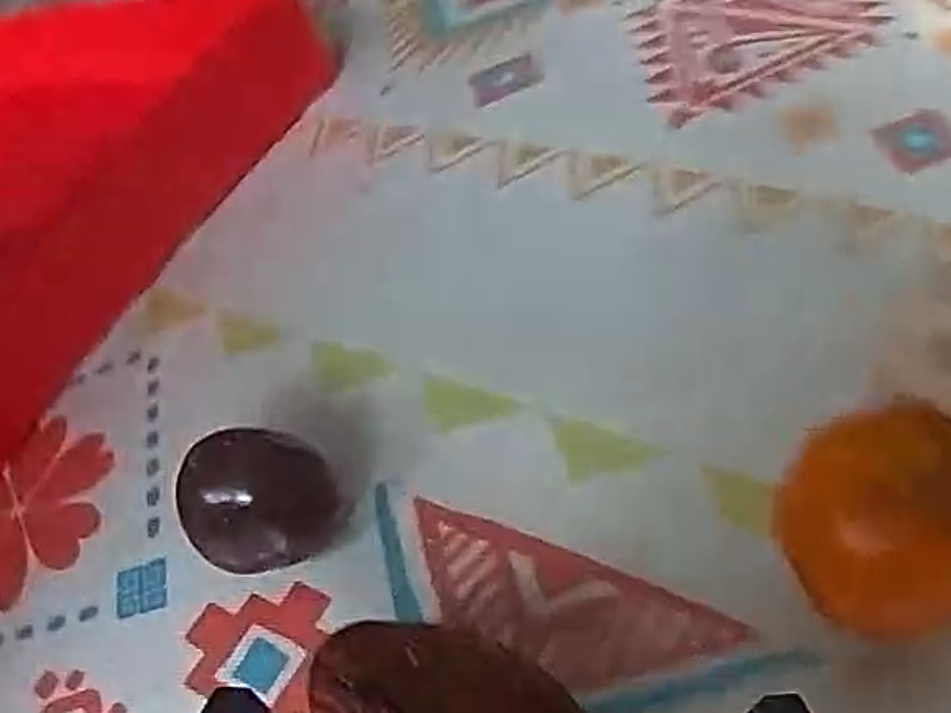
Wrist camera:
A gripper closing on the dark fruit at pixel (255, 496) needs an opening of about 1.1 inches.
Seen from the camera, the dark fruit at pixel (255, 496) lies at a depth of 6.6 inches.
